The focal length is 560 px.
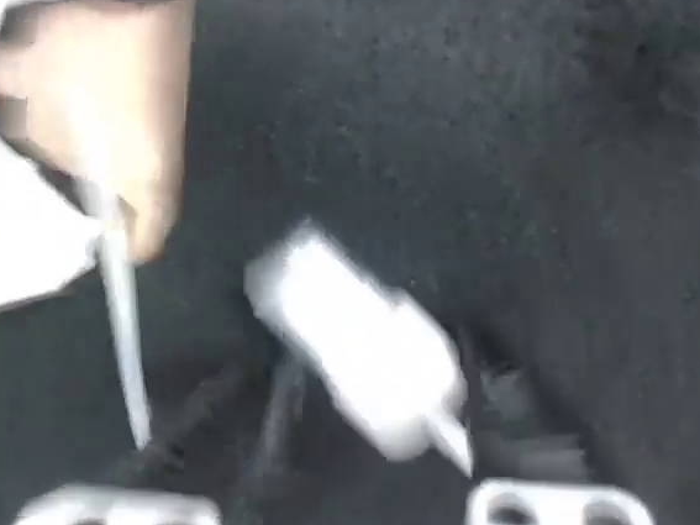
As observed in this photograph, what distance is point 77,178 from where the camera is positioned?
10.6 centimetres

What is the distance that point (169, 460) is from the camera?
0.09m

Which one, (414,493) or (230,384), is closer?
(230,384)

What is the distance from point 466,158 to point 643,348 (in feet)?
0.20

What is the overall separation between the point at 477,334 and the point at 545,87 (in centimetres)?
5.3

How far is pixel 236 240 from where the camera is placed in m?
0.11

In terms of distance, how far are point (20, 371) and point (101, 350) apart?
0.063ft

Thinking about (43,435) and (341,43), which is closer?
(341,43)

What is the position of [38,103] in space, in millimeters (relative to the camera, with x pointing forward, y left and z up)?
(99, 55, 28)

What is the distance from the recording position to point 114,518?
7.4 cm

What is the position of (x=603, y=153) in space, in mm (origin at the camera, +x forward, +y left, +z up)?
(109, -49, 21)

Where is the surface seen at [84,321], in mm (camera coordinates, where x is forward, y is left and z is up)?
(120, 56, -13)

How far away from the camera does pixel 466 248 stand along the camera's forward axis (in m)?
0.12

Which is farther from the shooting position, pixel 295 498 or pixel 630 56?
pixel 295 498

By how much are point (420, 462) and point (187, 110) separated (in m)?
0.10

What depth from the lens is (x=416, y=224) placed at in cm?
11.3

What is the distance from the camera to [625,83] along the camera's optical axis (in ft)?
0.34

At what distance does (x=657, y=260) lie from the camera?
0.12 metres

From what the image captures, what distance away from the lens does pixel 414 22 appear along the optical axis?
0.321ft

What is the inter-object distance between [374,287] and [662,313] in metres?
0.06

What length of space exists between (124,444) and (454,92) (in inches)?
4.23
